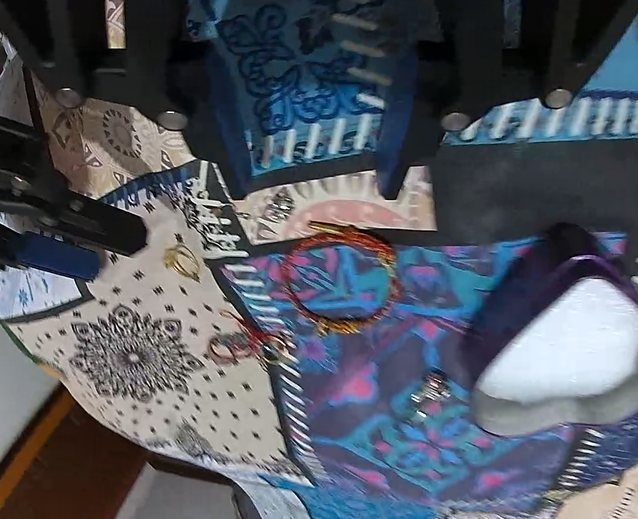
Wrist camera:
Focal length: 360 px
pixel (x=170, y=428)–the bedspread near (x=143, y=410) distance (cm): 3.2
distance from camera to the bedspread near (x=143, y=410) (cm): 27.0
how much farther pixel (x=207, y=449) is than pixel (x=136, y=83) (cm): 22.9
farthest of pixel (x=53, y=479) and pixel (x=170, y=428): pixel (x=53, y=479)
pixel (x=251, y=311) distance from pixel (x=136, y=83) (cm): 15.2
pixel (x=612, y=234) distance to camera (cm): 11.2
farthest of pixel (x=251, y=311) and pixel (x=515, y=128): pixel (x=251, y=311)
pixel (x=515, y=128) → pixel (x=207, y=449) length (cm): 33.8
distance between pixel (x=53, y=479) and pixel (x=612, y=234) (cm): 208.3
